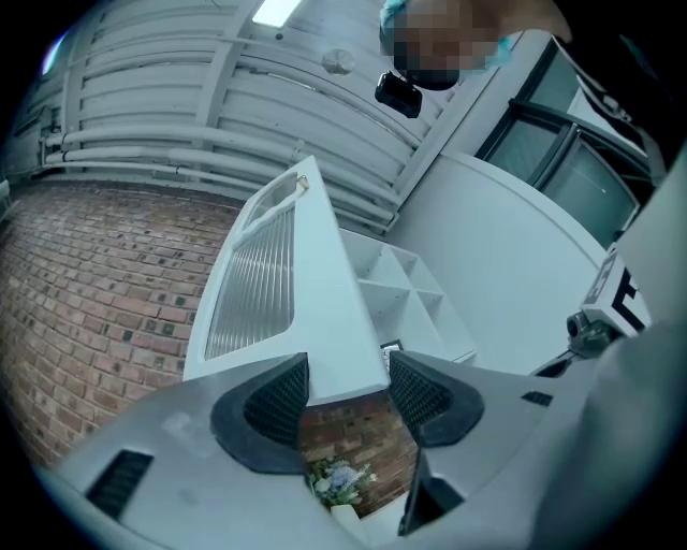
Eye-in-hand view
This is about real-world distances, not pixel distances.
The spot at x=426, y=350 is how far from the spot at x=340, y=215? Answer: 127.2 cm.
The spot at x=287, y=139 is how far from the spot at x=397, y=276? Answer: 140.7 cm.
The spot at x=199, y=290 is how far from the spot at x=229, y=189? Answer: 91.6 cm.
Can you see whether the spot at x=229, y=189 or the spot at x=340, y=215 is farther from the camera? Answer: The spot at x=340, y=215.
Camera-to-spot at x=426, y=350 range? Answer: 54.4 cm.
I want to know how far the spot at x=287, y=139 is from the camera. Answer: 108.3 cm.
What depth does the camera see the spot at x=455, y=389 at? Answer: 4.3 cm.
